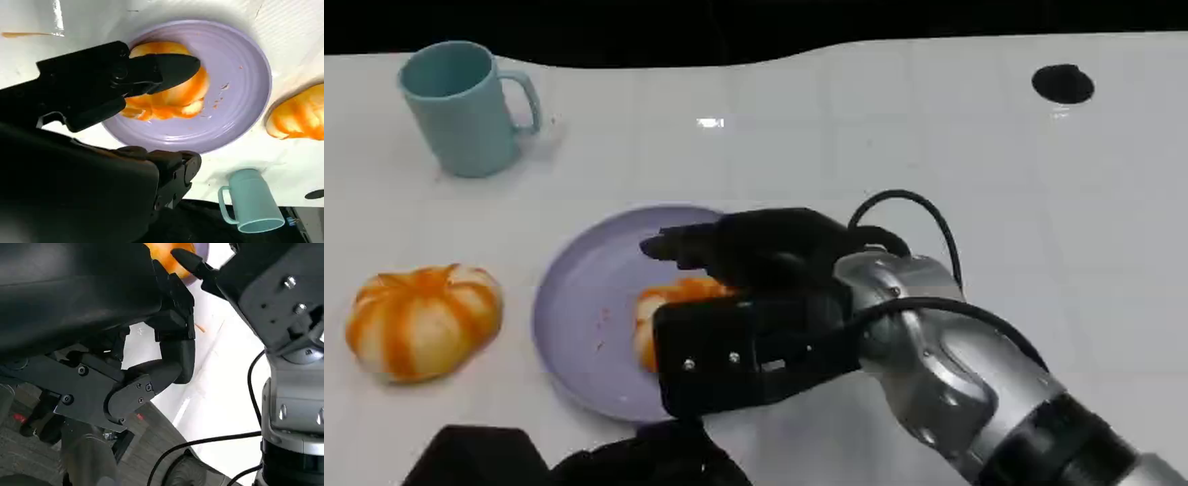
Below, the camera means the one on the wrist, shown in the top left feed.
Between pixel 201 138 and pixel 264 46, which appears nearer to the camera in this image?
pixel 264 46

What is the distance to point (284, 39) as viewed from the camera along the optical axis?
0.202 meters

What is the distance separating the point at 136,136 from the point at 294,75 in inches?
8.21

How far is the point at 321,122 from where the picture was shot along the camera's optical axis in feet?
0.757

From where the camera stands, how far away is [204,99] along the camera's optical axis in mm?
248

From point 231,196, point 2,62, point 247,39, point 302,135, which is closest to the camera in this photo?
point 247,39

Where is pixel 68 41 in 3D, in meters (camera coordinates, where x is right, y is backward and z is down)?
(-0.092, -0.193, -0.081)

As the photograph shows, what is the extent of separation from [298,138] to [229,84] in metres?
0.176

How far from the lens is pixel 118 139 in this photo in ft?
0.847

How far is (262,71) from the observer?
0.201 meters

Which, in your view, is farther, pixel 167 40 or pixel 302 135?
pixel 302 135

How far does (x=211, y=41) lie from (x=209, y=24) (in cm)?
2.8

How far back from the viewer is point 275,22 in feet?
0.622

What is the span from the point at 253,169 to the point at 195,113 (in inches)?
8.81

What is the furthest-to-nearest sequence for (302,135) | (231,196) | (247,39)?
(231,196) → (302,135) → (247,39)

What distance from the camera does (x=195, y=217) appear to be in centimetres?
73.5

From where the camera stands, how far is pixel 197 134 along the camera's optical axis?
0.286 m

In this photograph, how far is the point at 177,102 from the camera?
0.194m

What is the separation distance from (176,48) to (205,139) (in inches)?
5.91

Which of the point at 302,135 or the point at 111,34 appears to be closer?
the point at 111,34

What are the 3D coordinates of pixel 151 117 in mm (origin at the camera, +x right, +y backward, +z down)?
(-12, -237, -7)

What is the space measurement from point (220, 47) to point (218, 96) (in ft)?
0.209

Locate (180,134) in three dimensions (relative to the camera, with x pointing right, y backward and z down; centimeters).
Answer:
(2.6, -28.4, 1.6)
